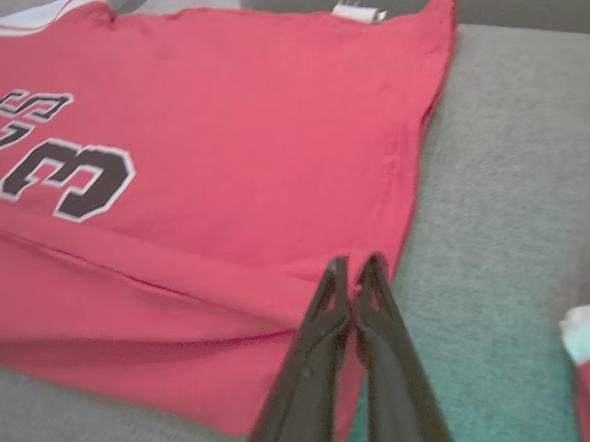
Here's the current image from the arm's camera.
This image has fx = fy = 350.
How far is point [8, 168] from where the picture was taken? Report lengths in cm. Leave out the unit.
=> 21.8
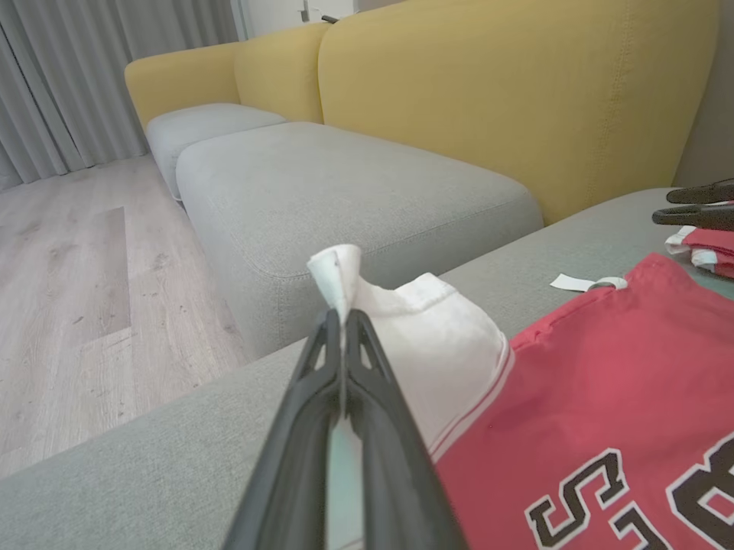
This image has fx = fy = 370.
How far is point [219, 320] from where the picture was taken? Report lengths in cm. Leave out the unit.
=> 100.1
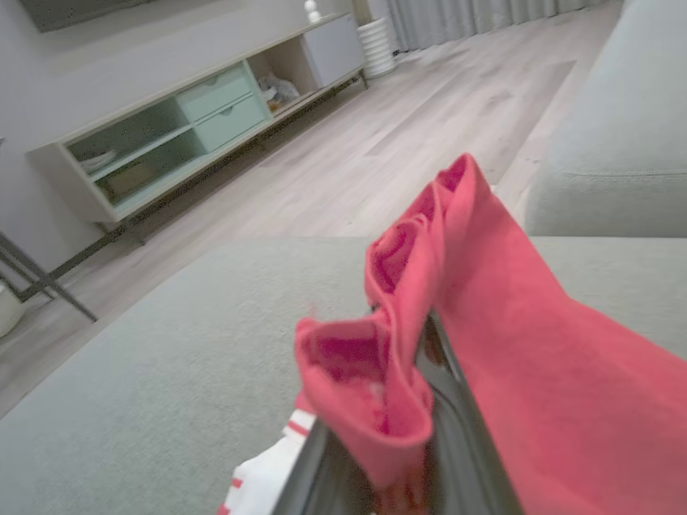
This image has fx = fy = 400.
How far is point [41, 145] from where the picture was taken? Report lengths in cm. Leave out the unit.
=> 180.0
